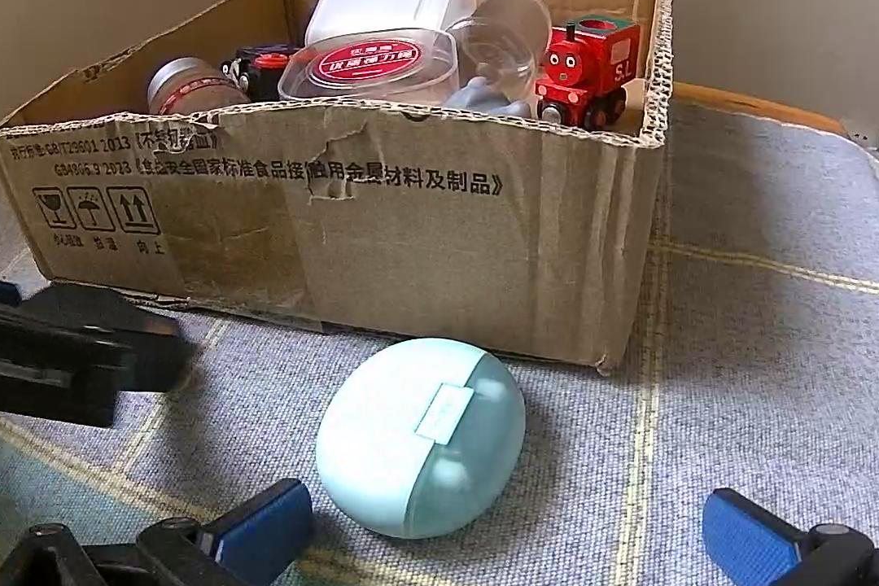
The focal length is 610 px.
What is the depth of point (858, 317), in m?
0.21
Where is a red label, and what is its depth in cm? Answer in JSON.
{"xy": [368, 65], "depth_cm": 22.0}
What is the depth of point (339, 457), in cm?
14.1
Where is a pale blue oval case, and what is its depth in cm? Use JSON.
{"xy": [422, 437], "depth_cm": 14.2}
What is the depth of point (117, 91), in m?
0.23
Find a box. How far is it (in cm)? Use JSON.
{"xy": [335, 216], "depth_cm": 15.9}
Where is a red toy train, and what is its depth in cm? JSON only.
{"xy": [588, 69], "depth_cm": 24.1}
